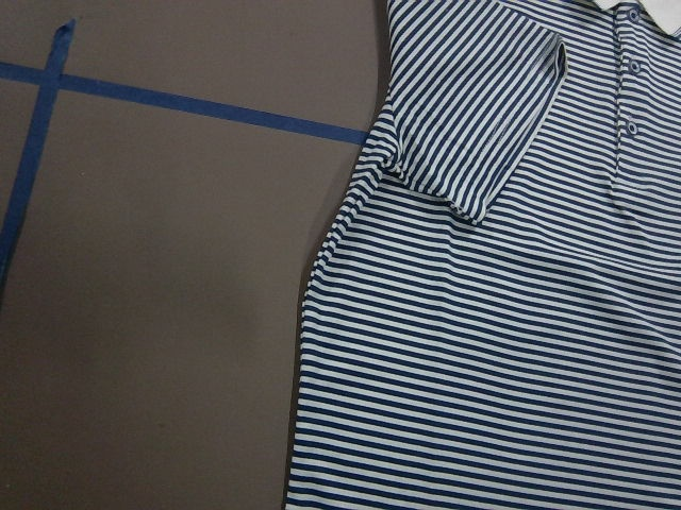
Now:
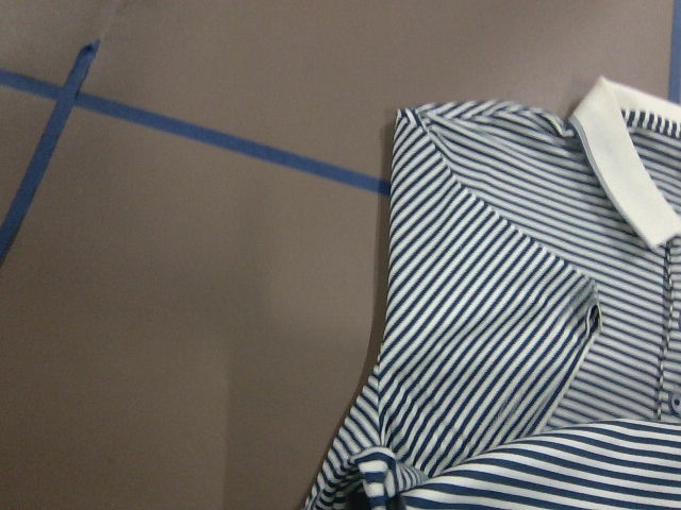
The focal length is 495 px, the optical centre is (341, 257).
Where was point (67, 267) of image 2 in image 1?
[81, 251]
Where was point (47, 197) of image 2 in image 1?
[47, 183]
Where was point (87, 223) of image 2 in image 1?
[94, 206]
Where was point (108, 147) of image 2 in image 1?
[102, 127]
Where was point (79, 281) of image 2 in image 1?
[96, 264]
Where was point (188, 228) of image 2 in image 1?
[198, 200]
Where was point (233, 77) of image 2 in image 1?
[217, 46]
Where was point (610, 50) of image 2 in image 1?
out of view
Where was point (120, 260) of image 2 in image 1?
[135, 239]
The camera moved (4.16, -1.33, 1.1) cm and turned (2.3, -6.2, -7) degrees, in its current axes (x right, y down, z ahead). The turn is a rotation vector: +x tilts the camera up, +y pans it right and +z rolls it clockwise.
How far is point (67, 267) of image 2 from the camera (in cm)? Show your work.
Same point in image 1: (81, 251)
Lens distortion: small
With the camera's turn undone = (81, 251) rotated by (-2.3, 6.2, 7) degrees = (147, 244)
Shift in x = 147 - 67 = 80 px
Pixels from centre = 147 - 341 = -194 px
Depth = (focal length · move right - pixels from centre · move ahead) / shift = (495 · 4.16 - (-194) · 1.1) / 80 = (2059.2 - (-213.4)) / 80 = 2272.6 / 80 = 28.4 cm
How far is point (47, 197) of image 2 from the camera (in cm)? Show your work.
Same point in image 1: (47, 183)
Lens distortion: small
With the camera's turn undone = (47, 183) rotated by (-2.3, 6.2, 7) degrees = (126, 177)
Shift in x = 126 - 47 = 79 px
Pixels from centre = 126 - 341 = -215 px
Depth = (focal length · move right - pixels from centre · move ahead) / shift = (495 · 4.16 - (-215) · 1.1) / 79 = (2059.2 - (-236.5)) / 79 = 2295.7 / 79 = 29.1 cm
